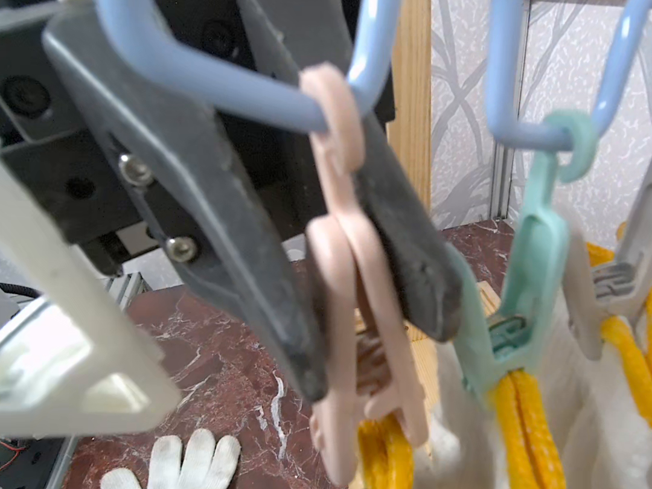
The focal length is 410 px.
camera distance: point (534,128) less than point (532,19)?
Yes.
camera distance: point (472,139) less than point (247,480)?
No.
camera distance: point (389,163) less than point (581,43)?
Yes.
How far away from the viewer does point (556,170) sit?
7.3 centimetres.
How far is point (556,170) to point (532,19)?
74.0 centimetres.
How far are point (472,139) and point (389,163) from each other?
78.9 centimetres.
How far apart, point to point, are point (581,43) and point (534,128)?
65.0 centimetres.
